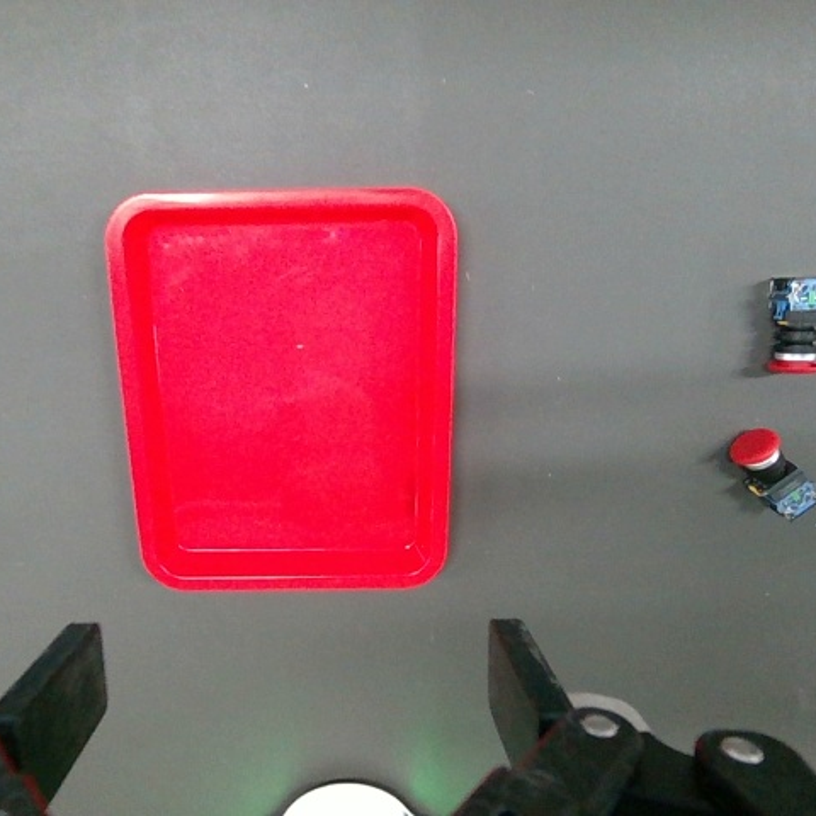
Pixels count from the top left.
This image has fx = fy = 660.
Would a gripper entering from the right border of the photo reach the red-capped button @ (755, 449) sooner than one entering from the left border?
yes
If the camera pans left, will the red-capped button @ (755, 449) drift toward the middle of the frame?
no
